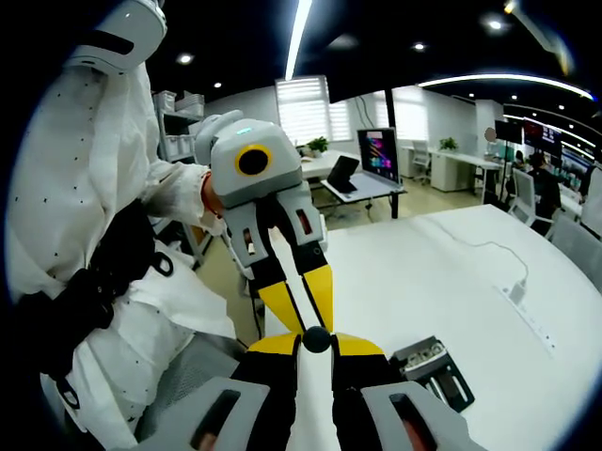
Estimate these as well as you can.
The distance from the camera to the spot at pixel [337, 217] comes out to 255 cm.
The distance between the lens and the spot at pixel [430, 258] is 50 cm.
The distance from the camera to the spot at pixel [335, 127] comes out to 403 cm.
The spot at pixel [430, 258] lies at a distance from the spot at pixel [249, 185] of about 53 cm.
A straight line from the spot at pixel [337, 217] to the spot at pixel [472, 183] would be 322 cm long.
